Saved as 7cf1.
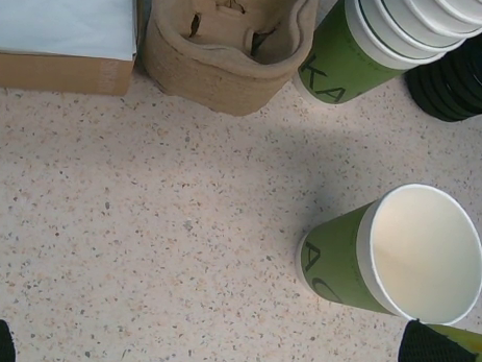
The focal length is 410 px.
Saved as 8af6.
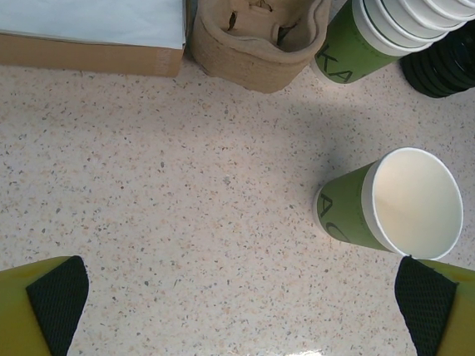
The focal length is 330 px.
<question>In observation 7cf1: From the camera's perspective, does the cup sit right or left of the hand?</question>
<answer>right</answer>
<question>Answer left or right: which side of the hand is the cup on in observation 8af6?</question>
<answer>right</answer>
